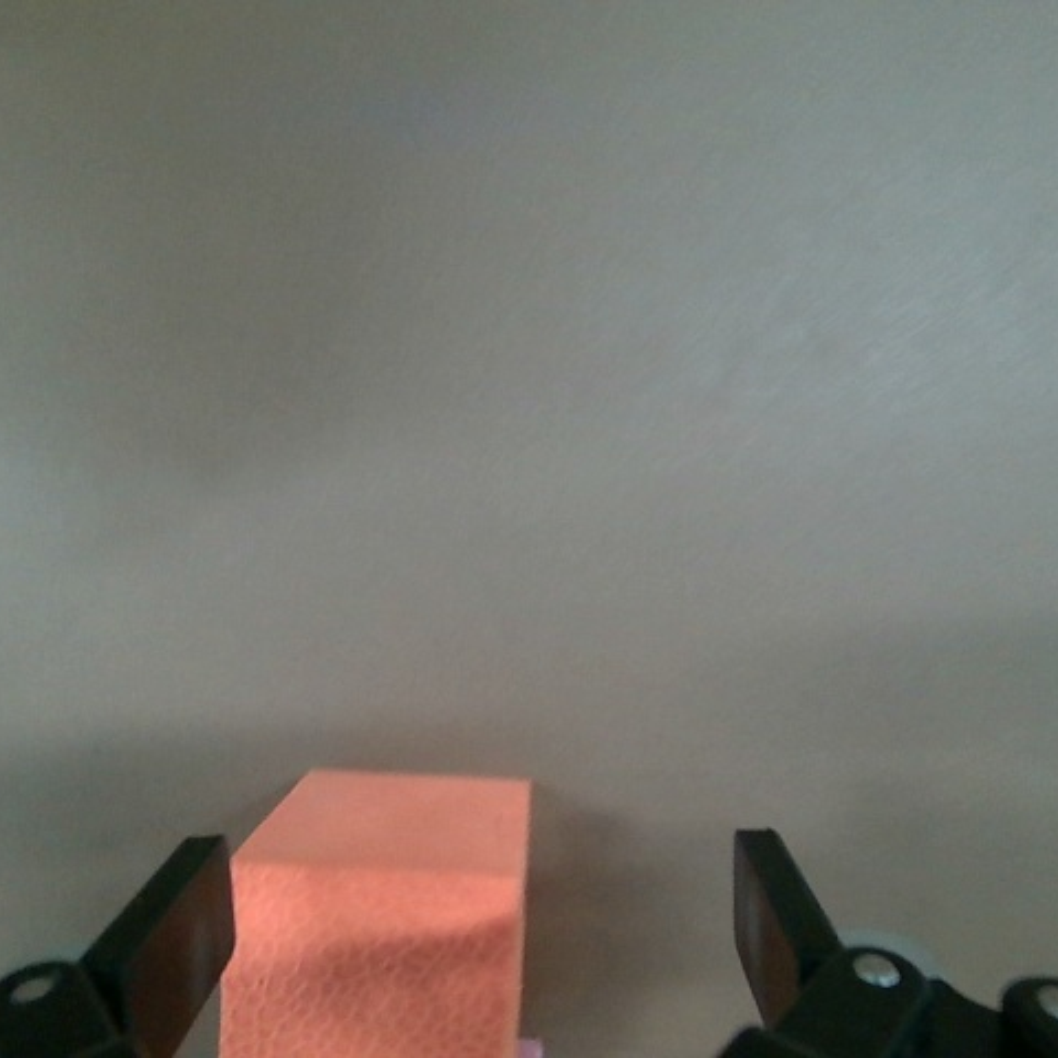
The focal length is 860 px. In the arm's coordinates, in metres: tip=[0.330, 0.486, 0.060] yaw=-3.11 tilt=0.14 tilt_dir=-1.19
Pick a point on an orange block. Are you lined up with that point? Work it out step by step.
Orange block: pixel (378, 882)
Going straight down, the gripper lands at: (511, 761)
Error right in the image ≈ -0.021 m
Error up in the image ≈ -0.007 m
Image right, in the arm's axes = (cos(yaw), sin(yaw)) = (cos(-3.11), sin(-3.11)) = (-1.000, -0.032)
Image up, in the arm's axes = (-sin(yaw), cos(yaw)) = (0.032, -1.000)
Move = error right × image right + error up × image up = -0.021 × (-1.000, -0.032) + (-0.007) × (0.032, -1.000) = (0.021, 0.008) m
New position = tip + move = (0.330, 0.486) + (0.021, 0.008) = (0.351, 0.494) m
Length of the move = √(0.021² + 0.008²) = 0.022 m
Lined up (within 0.02 m)? 0.022 ≥ 0.02, so no
